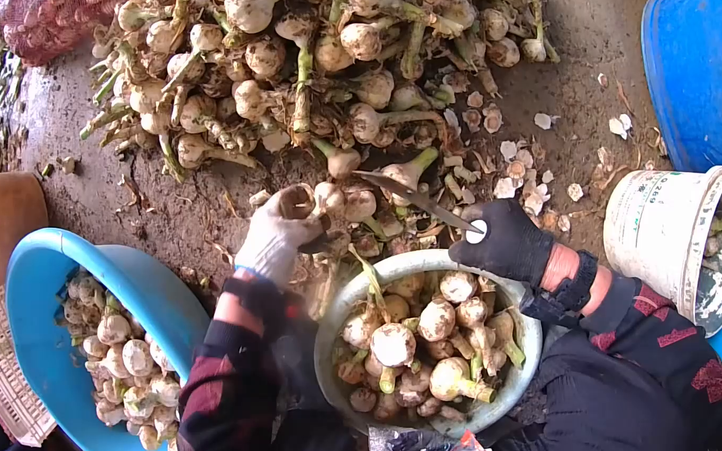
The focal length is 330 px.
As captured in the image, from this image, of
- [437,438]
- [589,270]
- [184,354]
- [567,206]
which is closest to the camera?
[589,270]

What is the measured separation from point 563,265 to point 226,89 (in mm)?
451

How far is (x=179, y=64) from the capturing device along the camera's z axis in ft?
1.029

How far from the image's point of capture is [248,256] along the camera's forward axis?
34.1 cm

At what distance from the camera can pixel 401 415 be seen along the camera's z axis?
443 mm

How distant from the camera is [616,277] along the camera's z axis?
241 mm

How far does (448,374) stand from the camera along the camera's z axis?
37.5cm

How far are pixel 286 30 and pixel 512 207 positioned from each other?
0.289 m

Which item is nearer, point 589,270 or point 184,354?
point 589,270

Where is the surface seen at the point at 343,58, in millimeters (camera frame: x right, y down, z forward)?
(-19, -185, 324)

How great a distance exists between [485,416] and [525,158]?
1.379 feet

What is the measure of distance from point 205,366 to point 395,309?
25.6cm

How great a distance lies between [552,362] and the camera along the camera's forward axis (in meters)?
0.339

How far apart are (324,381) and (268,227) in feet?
0.762

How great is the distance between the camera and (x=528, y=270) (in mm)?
270

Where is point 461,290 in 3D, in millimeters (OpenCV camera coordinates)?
(132, 85, 405)

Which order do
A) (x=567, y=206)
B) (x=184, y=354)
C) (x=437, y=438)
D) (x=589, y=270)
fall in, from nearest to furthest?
(x=589, y=270) < (x=184, y=354) < (x=437, y=438) < (x=567, y=206)

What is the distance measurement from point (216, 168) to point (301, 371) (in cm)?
35.1

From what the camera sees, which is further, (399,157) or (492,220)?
(399,157)

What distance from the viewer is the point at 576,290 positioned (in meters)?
0.251

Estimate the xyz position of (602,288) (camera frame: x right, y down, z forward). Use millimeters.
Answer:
(229, 54, 240)

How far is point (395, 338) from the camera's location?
1.206 feet

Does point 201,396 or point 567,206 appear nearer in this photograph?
point 201,396
